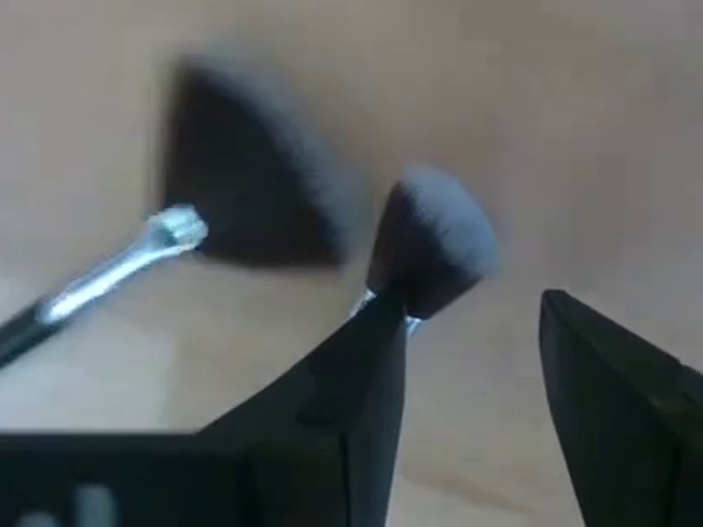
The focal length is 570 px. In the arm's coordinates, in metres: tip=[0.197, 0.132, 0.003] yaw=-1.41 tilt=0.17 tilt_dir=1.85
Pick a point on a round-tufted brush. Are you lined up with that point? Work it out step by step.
Round-tufted brush: pixel (434, 242)
Spot straight below the gripper: (484, 293)
Gap right in the picture ≈ -0.010 m
Gap up in the picture ≈ 0.011 m
Picture right, in the arm's axes = (cos(yaw), sin(yaw)) = (cos(-1.41), sin(-1.41)) = (0.160, -0.987)
Picture up, in the arm's axes = (-sin(yaw), cos(yaw)) = (0.987, 0.160)
Move = gap right · picture right + gap up · picture up = -0.010 · (0.160, -0.987) + 0.011 · (0.987, 0.160) = (0.009, 0.012) m
Target = tip + move = (0.197, 0.132) + (0.009, 0.012) = (0.206, 0.144) m
Distance to move = √(0.009² + 0.012²) = 0.015 m
Lined up (within 0.02 m)? 0.015 < 0.02, so yes
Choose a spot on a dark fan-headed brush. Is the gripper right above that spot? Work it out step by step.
Dark fan-headed brush: pixel (249, 188)
Spot straight below the gripper: (484, 293)
Gap right in the picture ≈ -0.047 m
Gap up in the picture ≈ 0.021 m
Picture right, in the arm's axes = (cos(yaw), sin(yaw)) = (cos(-1.41), sin(-1.41)) = (0.160, -0.987)
Picture up, in the arm's axes = (-sin(yaw), cos(yaw)) = (0.987, 0.160)
Move = gap right · picture right + gap up · picture up = -0.047 · (0.160, -0.987) + 0.021 · (0.987, 0.160) = (0.013, 0.050) m
Target = tip + move = (0.197, 0.132) + (0.013, 0.050) = (0.210, 0.182) m
Distance to move = √(0.013² + 0.050²) = 0.052 m
Lined up (within 0.02 m)? 0.052 ≥ 0.02, so no
